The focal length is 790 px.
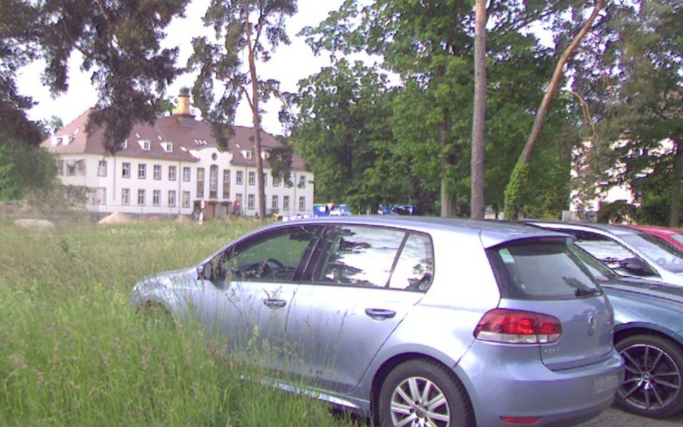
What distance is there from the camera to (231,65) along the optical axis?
214ft

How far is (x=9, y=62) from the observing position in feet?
156

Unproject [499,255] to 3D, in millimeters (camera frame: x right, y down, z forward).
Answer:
(925, 250, 5039)

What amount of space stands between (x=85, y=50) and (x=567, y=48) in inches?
1875

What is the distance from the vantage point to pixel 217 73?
63254 mm

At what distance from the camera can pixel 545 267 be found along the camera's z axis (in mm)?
6027

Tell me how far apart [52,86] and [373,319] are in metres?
9.37

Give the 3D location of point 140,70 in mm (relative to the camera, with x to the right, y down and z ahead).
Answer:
(-2437, -1684, 9356)

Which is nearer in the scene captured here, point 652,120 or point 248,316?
point 248,316

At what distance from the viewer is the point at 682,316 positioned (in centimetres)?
667

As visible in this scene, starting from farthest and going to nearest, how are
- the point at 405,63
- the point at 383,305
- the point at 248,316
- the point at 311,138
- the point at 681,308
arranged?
the point at 311,138, the point at 405,63, the point at 681,308, the point at 383,305, the point at 248,316

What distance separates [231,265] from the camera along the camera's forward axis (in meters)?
5.27

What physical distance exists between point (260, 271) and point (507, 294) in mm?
1604

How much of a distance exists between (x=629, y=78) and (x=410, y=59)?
12726 mm

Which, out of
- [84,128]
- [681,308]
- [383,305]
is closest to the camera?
[383,305]

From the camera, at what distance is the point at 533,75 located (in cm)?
5827

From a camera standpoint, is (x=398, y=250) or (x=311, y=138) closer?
(x=398, y=250)

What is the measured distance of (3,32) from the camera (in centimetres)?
714

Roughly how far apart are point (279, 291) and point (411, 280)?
2.86 ft

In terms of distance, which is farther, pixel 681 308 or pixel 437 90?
pixel 437 90

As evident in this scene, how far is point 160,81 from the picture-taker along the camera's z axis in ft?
32.8

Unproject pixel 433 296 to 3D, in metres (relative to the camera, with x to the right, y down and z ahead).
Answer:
(0.54, 0.49, 5.03)

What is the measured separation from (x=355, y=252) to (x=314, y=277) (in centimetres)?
38
